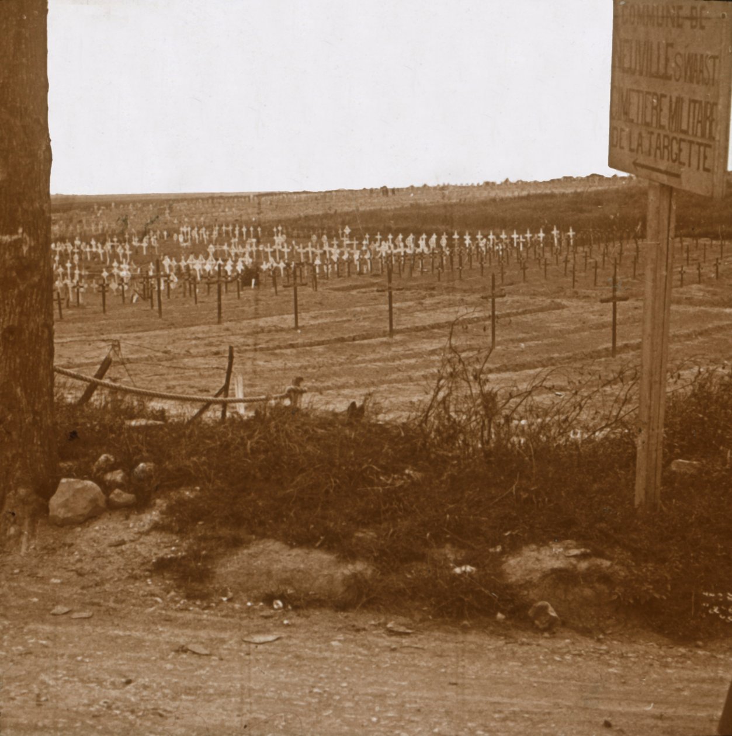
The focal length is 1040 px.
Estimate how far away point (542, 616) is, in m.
5.191
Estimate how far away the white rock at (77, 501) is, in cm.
628.9
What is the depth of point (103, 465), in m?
6.785
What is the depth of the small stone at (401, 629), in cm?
511.3
